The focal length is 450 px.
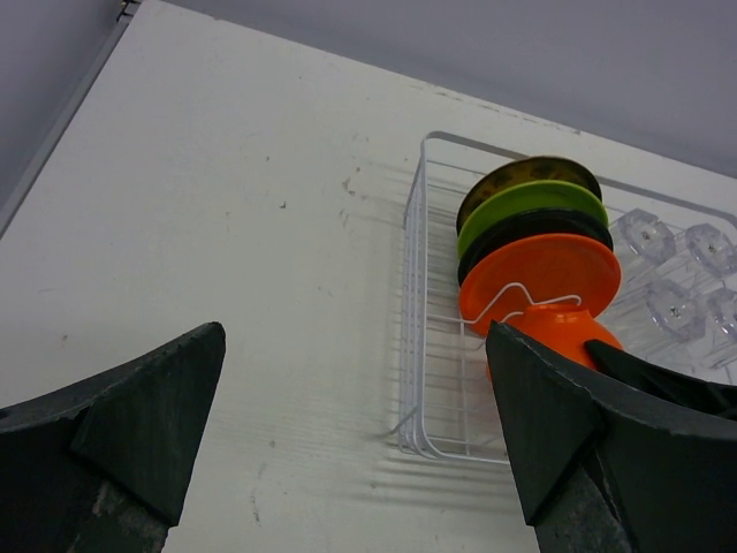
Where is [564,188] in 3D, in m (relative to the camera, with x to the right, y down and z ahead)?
(0.174, -0.085, 0.412)

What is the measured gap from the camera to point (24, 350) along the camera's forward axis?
357 millimetres

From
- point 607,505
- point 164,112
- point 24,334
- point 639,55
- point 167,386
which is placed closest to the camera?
point 607,505

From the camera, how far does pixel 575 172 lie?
437mm

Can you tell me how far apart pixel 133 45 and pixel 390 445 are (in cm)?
54.8

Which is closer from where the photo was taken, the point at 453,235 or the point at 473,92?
the point at 453,235

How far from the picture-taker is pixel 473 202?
1.503 ft

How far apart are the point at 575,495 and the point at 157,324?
38.3cm

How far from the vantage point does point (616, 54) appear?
63.9 centimetres

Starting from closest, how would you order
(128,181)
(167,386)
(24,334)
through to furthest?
(167,386), (24,334), (128,181)

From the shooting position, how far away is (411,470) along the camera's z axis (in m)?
0.397

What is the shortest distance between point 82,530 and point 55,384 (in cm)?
34.0

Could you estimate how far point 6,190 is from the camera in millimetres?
422

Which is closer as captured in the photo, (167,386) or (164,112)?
(167,386)

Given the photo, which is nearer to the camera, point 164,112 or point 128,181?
point 128,181

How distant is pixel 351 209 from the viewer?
514 millimetres

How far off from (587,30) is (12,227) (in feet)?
2.357

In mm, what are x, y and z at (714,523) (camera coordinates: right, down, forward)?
(43, 31, 57)

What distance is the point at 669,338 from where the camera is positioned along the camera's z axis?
0.414m

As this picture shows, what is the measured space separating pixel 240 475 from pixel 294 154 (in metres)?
0.348

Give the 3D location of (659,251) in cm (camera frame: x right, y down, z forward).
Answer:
(29.5, -3.0, 46.2)

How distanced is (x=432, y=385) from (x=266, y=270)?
0.656 feet

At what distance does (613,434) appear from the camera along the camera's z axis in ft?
0.256
